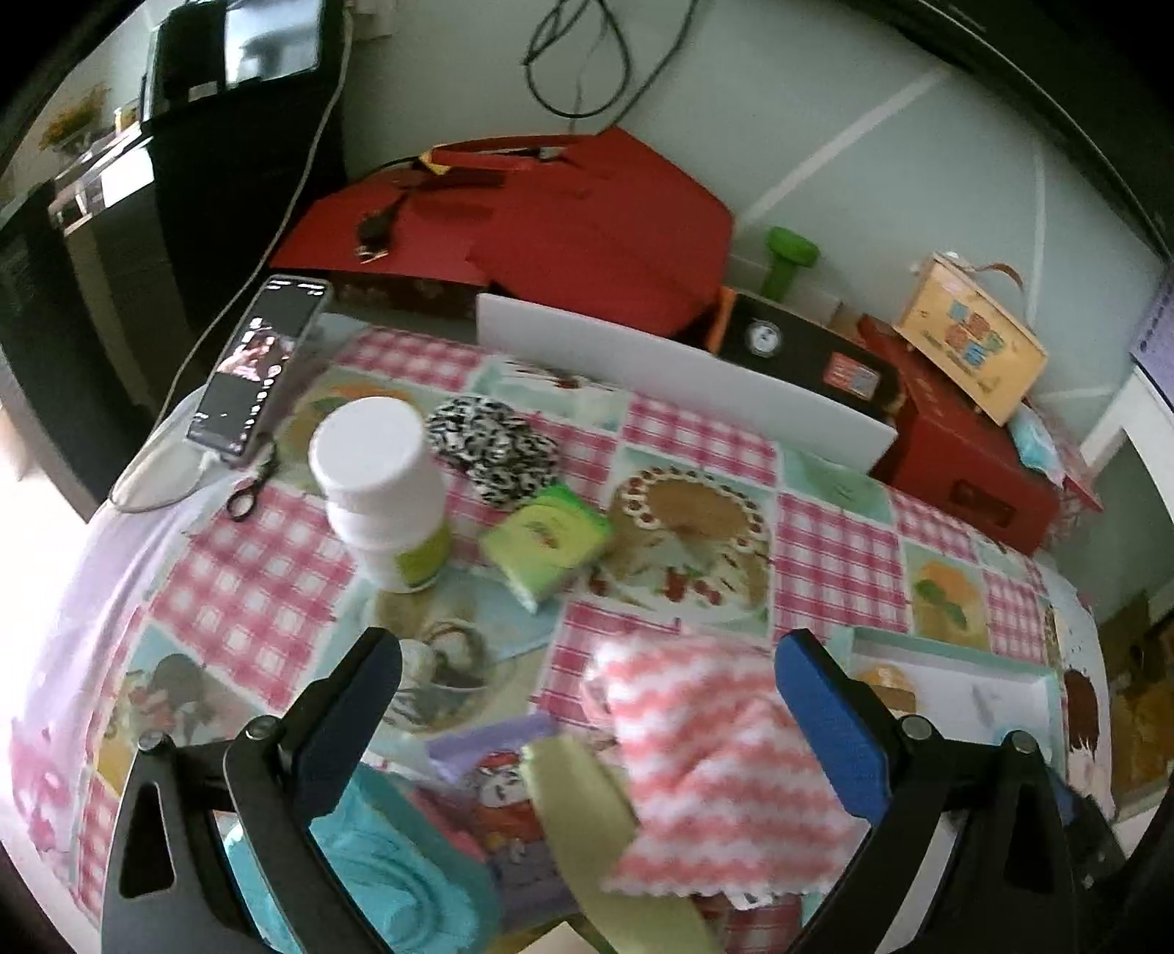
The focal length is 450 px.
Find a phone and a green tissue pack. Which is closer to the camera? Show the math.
Phone: pixel (257, 368), depth ~ 26.7 cm
Green tissue pack: pixel (547, 544), depth ~ 23.6 cm
Comparison: 23.6 < 26.7
Closer: green tissue pack
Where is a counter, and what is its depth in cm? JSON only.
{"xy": [243, 588], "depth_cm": 20.6}
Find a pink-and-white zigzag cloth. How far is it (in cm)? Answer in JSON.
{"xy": [705, 756], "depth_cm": 15.5}
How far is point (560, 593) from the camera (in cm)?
24.6
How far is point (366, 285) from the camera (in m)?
0.503
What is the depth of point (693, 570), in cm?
26.5
